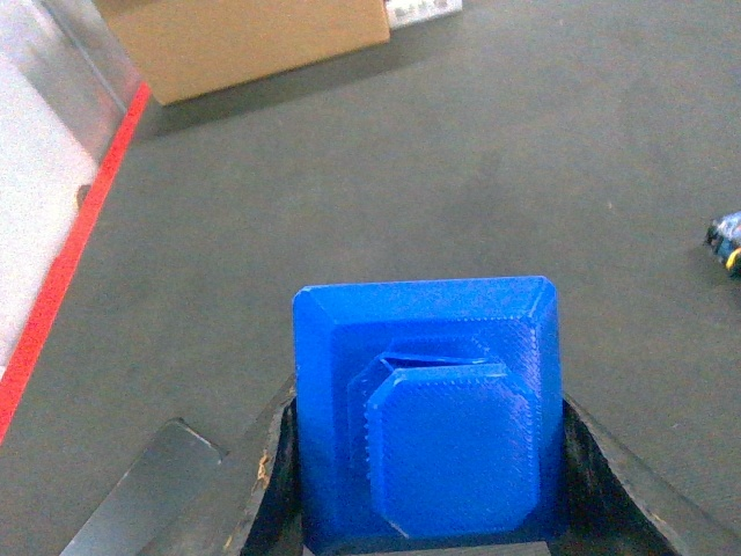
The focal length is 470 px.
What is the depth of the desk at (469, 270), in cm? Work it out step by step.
Real size ≈ 73.9 cm
Edges: (73, 283), (716, 263)
Size in pixels = √((716 − 73)² + (283 − 263)²) = 643 px
Distance = focal length × real size ÷ size in pixels = 470 × 73.9 ÷ 643 = 54.0 cm
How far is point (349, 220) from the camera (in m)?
0.569
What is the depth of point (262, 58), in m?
0.854
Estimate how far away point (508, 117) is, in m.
0.627
